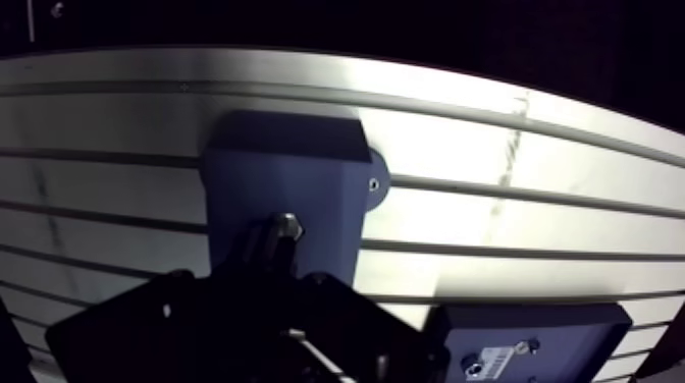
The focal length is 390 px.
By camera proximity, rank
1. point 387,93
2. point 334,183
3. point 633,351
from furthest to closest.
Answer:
1. point 633,351
2. point 387,93
3. point 334,183

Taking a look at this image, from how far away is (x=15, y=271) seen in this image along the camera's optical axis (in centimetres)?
28.2

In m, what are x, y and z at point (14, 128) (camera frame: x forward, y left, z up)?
(0.218, 0.247, 0.056)

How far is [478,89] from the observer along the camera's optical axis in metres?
0.220

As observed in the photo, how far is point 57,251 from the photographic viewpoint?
270mm

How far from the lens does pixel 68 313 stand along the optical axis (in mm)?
307

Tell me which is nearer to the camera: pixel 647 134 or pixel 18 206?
pixel 647 134

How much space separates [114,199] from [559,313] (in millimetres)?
373

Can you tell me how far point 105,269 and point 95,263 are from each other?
11 millimetres

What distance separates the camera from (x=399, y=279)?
286 millimetres

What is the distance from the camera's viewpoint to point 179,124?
0.742 feet

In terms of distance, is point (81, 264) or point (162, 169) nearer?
point (162, 169)

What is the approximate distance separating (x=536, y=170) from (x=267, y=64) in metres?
0.190

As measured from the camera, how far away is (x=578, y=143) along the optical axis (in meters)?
0.236

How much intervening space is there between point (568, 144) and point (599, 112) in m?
0.035

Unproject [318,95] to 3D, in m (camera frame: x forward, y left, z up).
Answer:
(0.225, 0.012, 0.063)

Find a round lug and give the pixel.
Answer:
[375, 185]

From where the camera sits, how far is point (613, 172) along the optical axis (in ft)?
0.809
